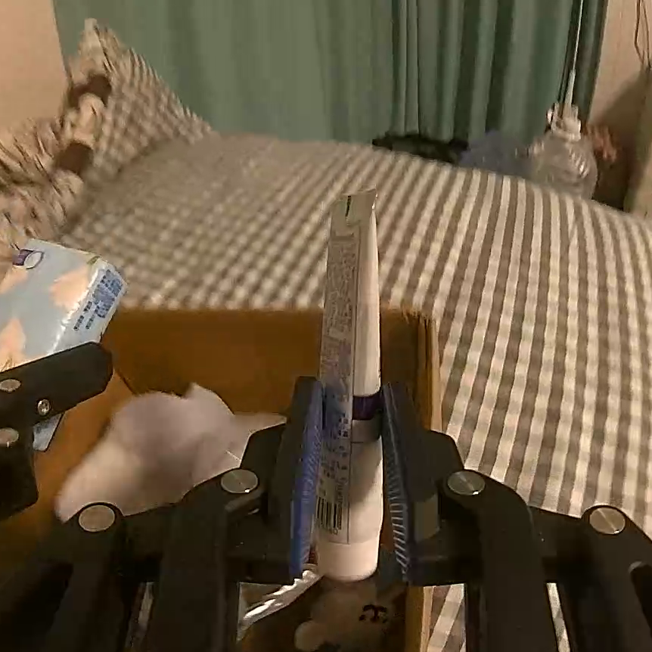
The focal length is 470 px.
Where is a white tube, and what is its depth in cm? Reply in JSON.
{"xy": [352, 472], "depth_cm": 10.9}
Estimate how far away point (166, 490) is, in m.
0.229
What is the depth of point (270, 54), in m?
1.210
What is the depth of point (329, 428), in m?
0.113
